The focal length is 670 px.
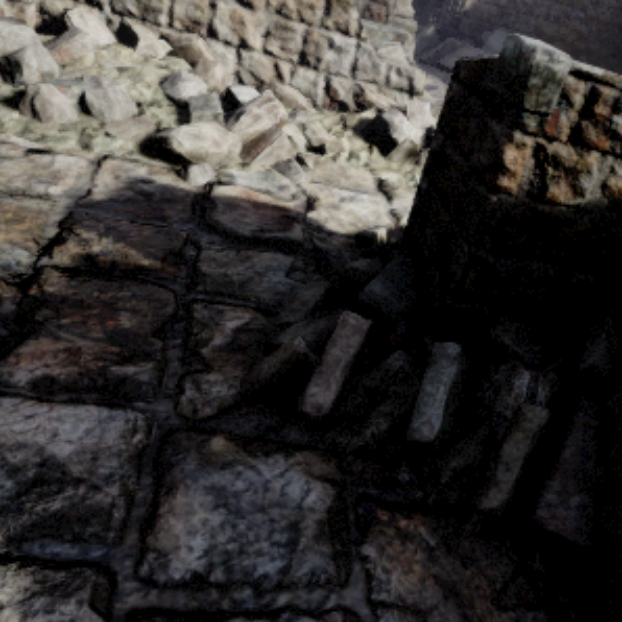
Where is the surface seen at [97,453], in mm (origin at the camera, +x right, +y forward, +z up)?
(-968, 3234, -663)

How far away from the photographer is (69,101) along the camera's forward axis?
6596mm

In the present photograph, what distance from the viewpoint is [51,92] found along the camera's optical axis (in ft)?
21.4

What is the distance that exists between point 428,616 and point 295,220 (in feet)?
13.3

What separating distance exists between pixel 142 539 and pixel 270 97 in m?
5.49

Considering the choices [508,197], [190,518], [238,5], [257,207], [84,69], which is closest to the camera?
[190,518]

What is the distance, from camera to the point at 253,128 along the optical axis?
282 inches

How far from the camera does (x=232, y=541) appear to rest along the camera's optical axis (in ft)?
9.65

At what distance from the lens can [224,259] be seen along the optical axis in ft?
17.0

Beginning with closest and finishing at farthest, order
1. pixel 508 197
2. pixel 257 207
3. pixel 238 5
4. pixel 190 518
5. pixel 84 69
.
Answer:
pixel 190 518
pixel 508 197
pixel 257 207
pixel 84 69
pixel 238 5

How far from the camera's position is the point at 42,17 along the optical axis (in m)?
8.24

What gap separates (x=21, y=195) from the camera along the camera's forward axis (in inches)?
213

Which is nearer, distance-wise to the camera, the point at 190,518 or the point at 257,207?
the point at 190,518

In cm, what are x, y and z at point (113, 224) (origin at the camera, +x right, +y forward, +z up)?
(-147, 531, 66)

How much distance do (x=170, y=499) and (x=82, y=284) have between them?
1.90m

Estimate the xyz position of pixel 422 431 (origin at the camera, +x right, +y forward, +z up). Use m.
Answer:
(0.60, 3.42, -0.62)

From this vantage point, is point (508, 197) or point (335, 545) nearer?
point (335, 545)

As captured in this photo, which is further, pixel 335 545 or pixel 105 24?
pixel 105 24

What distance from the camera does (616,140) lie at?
3.37m

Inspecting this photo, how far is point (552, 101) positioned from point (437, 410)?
1.68m

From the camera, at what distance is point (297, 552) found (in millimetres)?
2957

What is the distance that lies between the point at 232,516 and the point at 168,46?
6.77m

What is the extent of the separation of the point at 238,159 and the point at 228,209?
1336mm
